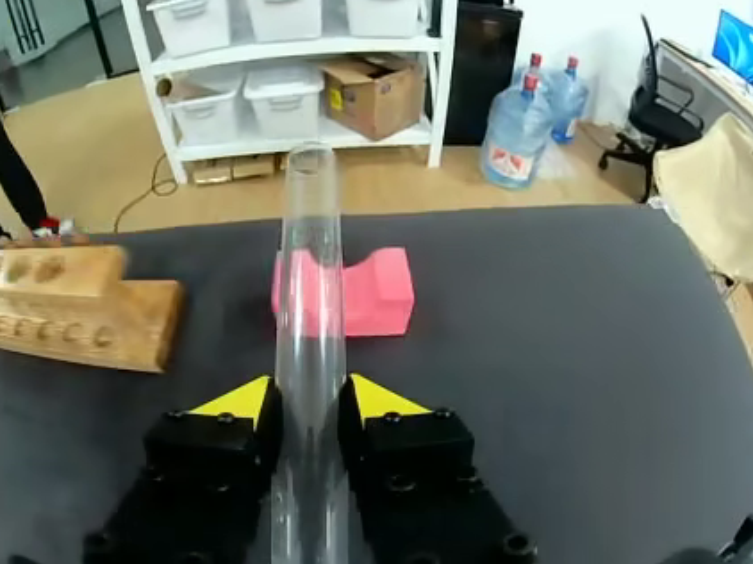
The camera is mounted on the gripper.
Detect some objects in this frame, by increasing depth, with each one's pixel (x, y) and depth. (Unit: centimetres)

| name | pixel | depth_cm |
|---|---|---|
| pink block | [379, 290] | 21.4 |
| white metal shelf | [327, 45] | 119.7 |
| blue water jug | [521, 124] | 126.1 |
| brown cardboard box | [377, 95] | 131.1 |
| white plastic storage bin | [284, 99] | 135.8 |
| white plastic storage bin | [204, 120] | 142.7 |
| blue water jug | [568, 97] | 148.7 |
| white metal shelf | [248, 140] | 150.4 |

